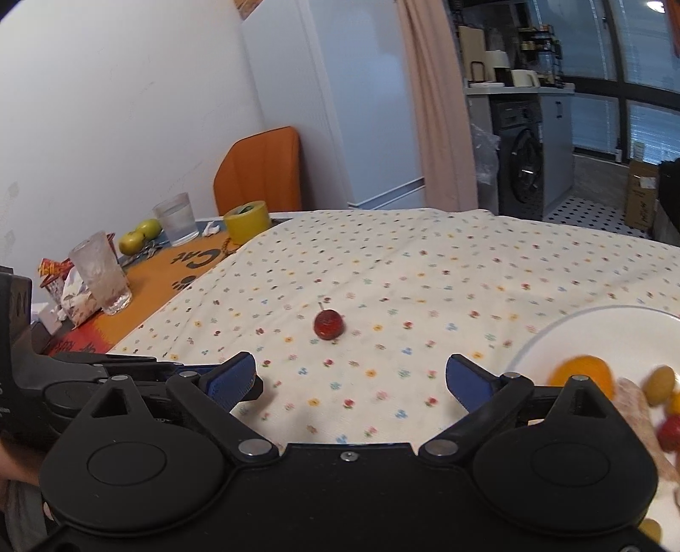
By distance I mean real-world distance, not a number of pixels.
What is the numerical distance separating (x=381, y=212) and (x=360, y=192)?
1.756ft

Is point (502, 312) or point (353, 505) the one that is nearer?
point (353, 505)

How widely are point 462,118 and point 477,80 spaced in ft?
1.625

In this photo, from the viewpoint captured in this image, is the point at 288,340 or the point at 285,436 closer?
the point at 285,436

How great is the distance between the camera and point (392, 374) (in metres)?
0.224

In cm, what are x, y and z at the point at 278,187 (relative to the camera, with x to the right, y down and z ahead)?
(-24.9, -32.6, 105.2)

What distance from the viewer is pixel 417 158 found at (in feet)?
3.587

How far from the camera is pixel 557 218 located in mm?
1809

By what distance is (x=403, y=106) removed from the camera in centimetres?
97.2

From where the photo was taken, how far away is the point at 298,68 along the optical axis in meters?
0.854

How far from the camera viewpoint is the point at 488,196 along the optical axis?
4.550ft

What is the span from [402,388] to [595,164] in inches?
103.87

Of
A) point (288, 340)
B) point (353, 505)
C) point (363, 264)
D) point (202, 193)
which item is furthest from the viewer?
point (202, 193)

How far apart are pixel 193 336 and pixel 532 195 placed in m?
1.916

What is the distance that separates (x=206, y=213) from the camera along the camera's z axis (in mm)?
1231

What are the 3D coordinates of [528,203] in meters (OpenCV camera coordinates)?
(1.049, -0.459, 1.615)

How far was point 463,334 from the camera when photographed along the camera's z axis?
23.8 centimetres

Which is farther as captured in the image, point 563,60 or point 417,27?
point 563,60

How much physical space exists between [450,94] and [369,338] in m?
1.096

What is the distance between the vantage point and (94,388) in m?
0.121

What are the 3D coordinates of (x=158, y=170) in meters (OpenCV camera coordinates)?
(-0.763, -0.442, 1.041)

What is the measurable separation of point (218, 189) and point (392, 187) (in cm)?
71.2

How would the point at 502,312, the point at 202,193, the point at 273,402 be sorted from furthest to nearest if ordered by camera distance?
1. the point at 202,193
2. the point at 502,312
3. the point at 273,402
